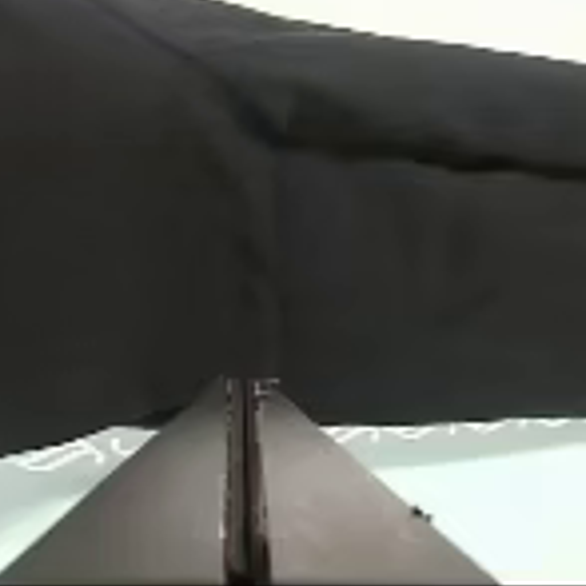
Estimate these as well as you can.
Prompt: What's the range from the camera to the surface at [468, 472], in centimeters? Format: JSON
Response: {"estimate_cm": 37.3}

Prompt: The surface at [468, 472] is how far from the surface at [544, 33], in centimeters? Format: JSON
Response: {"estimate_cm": 18.4}

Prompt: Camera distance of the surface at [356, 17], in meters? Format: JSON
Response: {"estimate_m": 0.358}

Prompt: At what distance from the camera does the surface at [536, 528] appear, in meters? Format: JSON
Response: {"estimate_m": 0.387}

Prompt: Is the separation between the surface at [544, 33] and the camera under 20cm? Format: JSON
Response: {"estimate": false}

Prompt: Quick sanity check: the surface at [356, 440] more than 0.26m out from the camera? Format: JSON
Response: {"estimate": true}

